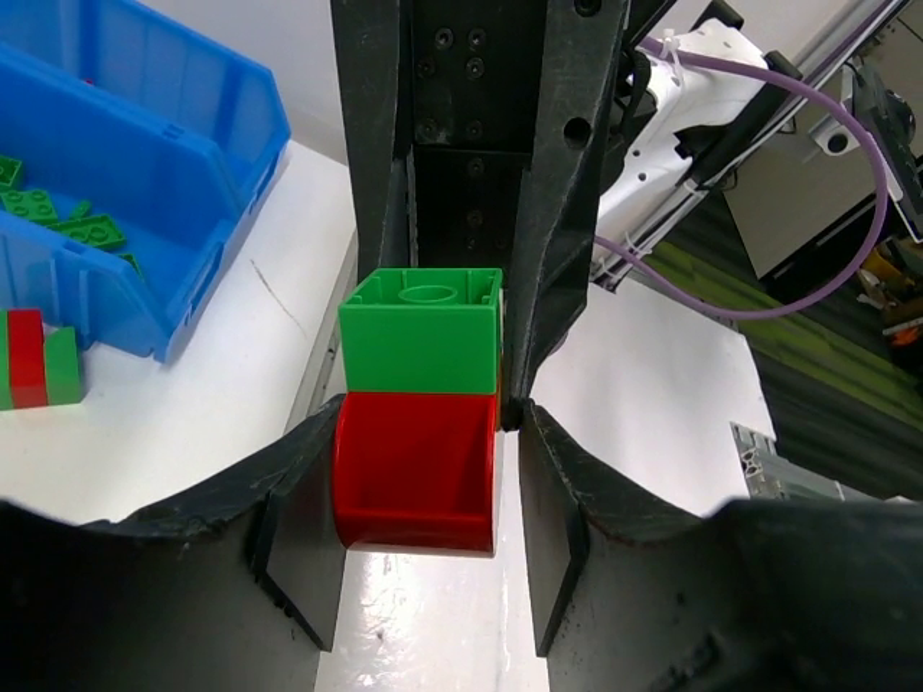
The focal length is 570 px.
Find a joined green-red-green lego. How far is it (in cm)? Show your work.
Pixel: (418, 327)
Edges: (341, 330), (499, 330)
Size in pixels = 499 - 341 = 158 px
Actual size ≈ 3.1 cm
Distance from the camera = focal length · actual size / size in pixels = 570 · 3.1 / 158 = 11.2 cm
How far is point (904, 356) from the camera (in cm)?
364.0
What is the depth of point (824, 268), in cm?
307.6
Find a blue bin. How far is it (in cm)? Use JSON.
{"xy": [133, 116], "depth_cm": 43.9}
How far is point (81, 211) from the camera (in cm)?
48.9
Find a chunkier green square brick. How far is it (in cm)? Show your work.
Pixel: (62, 356)
Edges: (58, 331), (66, 404)
Size in pixels = √((66 - 58)² + (404 - 331)²) = 73 px
Actual size ≈ 5.2 cm
Distance from the camera = focal length · actual size / size in pixels = 570 · 5.2 / 73 = 40.6 cm
